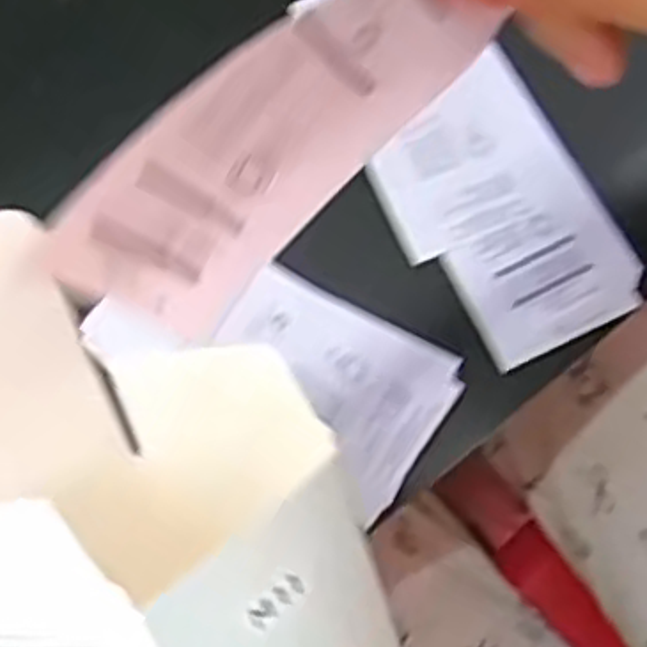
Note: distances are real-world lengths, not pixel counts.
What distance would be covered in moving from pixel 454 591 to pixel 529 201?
0.703 feet

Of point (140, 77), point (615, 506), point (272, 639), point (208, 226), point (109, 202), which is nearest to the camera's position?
point (109, 202)

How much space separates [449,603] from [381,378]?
0.185m

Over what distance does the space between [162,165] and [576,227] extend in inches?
9.21

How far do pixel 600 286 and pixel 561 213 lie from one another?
3.1cm

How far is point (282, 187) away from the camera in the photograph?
196 mm

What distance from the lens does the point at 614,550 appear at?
0.510 meters

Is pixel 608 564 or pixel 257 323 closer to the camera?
pixel 257 323

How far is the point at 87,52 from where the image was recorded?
1.343ft

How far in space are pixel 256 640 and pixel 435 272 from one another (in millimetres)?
182

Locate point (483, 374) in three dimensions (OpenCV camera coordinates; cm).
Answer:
(5.6, 1.8, 36.4)

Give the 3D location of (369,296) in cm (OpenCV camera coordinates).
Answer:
(1.7, -1.0, 36.9)

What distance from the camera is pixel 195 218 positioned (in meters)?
0.189

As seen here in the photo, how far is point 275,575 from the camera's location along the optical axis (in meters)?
0.224

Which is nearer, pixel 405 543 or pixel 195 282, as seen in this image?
pixel 195 282

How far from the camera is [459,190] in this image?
37.9 cm

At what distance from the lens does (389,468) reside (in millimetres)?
343

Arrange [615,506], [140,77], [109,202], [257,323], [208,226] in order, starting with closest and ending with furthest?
[109,202] → [208,226] → [257,323] → [140,77] → [615,506]

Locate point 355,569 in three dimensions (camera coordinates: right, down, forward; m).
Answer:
(0.007, 0.057, 0.241)

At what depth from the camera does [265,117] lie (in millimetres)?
183

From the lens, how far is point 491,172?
1.243 feet

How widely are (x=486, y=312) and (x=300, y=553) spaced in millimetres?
161
